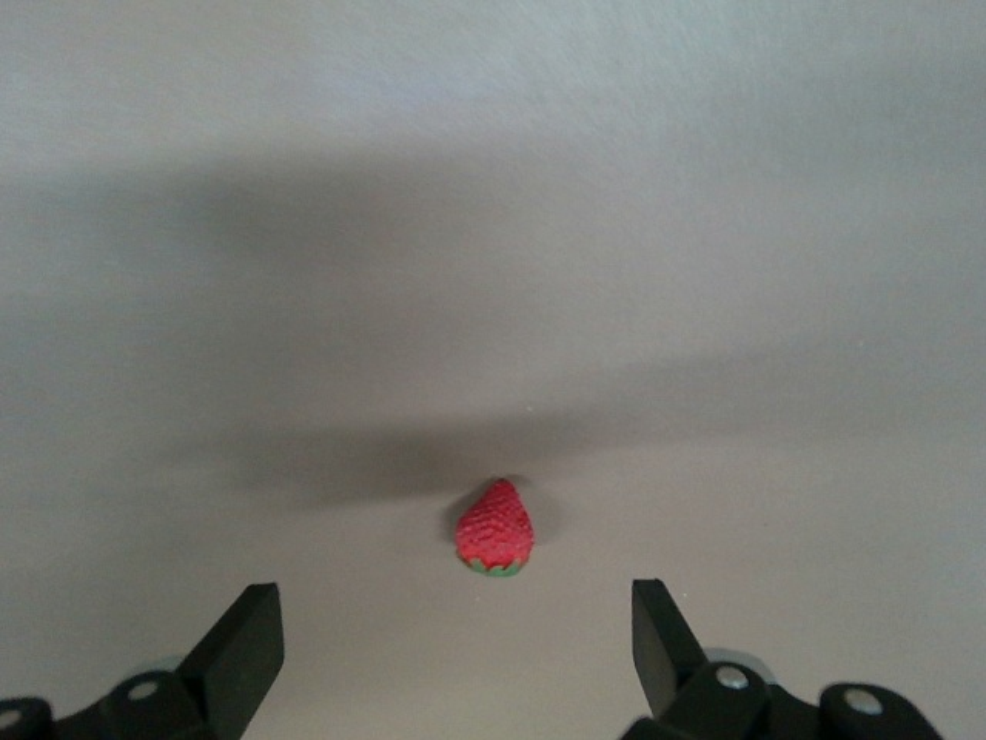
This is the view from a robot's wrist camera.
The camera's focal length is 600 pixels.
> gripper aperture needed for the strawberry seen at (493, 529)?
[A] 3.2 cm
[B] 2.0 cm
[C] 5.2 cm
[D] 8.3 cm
[A]
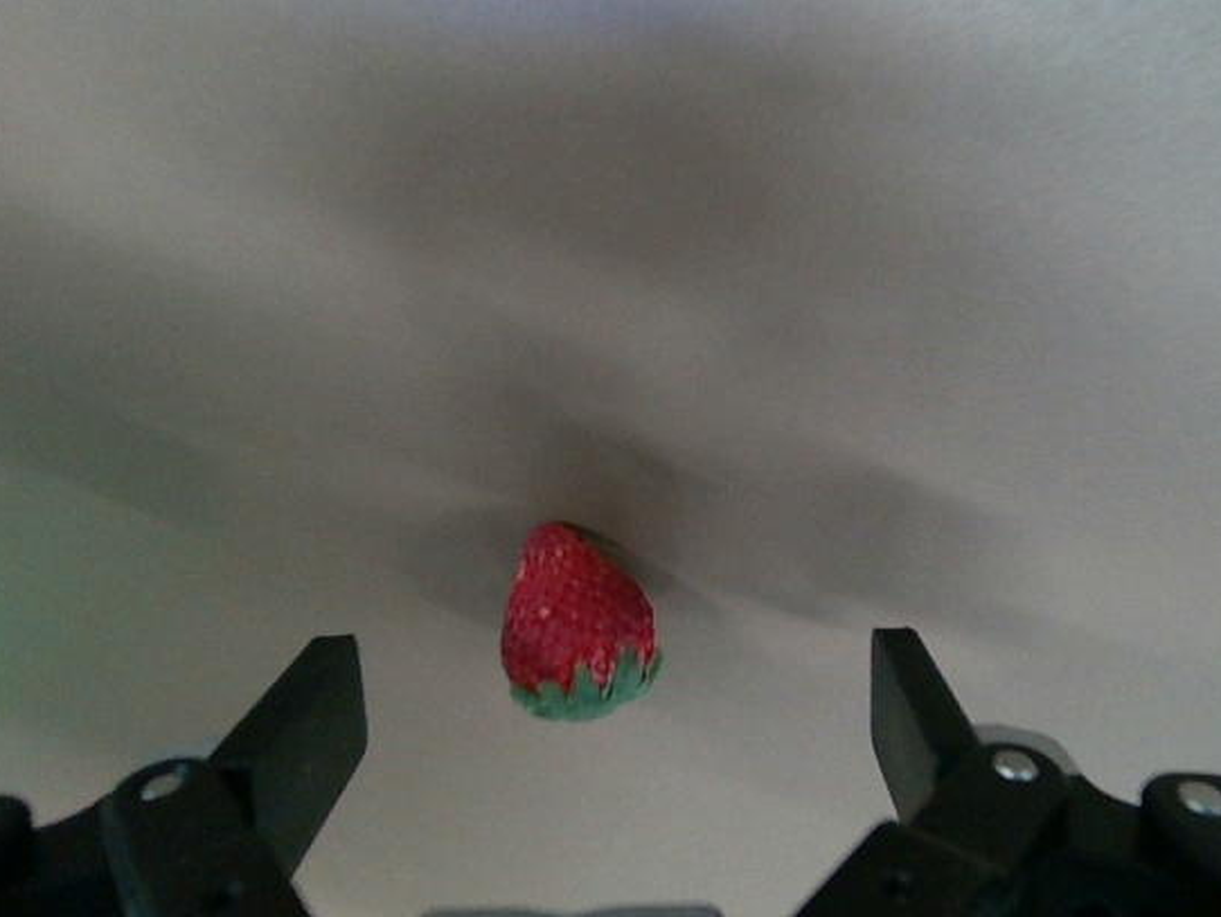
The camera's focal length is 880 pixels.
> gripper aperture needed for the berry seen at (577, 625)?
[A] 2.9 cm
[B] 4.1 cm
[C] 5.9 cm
[A]
